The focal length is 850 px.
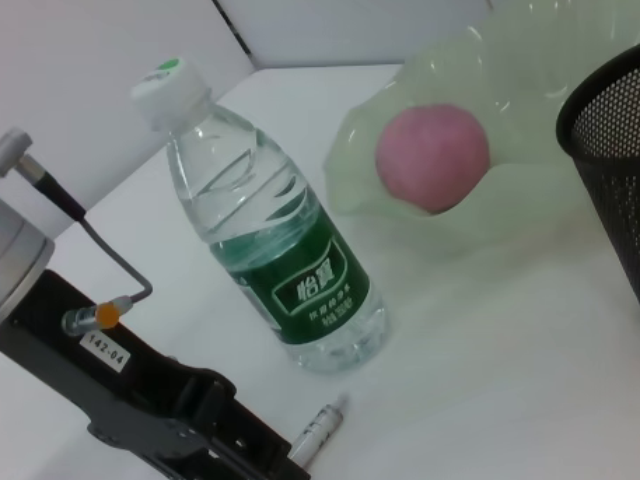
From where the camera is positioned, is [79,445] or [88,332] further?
[79,445]

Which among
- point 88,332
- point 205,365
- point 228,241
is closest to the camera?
point 88,332

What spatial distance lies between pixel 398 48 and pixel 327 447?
1.417ft

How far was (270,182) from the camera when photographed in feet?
1.312

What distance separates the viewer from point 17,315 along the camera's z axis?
1.014 ft

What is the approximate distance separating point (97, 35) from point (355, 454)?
0.614 m

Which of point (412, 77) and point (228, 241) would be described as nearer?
point (228, 241)

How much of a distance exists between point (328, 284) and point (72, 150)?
21.21 inches

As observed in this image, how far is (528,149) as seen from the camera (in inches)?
20.60

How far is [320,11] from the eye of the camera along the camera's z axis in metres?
0.793

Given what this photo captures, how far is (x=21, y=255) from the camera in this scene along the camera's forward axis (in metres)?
0.306

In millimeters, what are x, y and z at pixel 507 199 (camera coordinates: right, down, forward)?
(93, -20, 422)

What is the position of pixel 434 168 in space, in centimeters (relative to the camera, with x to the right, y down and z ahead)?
(6.5, -4.0, 48.0)

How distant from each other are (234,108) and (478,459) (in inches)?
23.80

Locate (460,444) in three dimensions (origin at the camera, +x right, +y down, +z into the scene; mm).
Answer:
(61, 89, 365)

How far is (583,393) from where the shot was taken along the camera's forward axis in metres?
0.353

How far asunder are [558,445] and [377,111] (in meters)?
0.286

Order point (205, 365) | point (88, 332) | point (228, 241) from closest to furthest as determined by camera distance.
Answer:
1. point (88, 332)
2. point (228, 241)
3. point (205, 365)

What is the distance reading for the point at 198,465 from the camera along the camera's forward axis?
394mm

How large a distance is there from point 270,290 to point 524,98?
242 mm

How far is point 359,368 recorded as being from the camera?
44.3cm

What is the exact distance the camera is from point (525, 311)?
41.1cm

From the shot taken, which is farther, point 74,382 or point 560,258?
point 560,258
